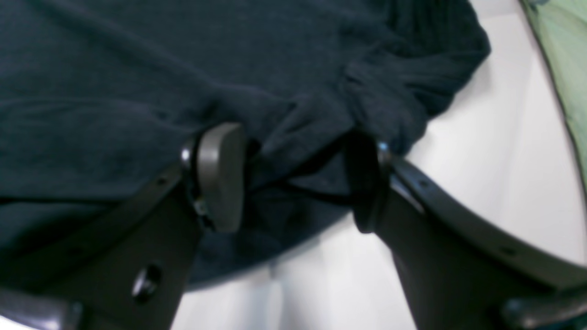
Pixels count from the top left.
| which nearer the spot at column 426, row 88 vs the spot at column 332, row 273 | the spot at column 332, row 273 |
| the spot at column 146, row 72 depth estimate | 0.135 m |
| the spot at column 201, row 290 depth estimate | 0.116 m |
| the spot at column 109, row 59 distance from viewpoint | 0.140 m |
| estimated depth of the spot at column 333, row 213 | 0.124 m |
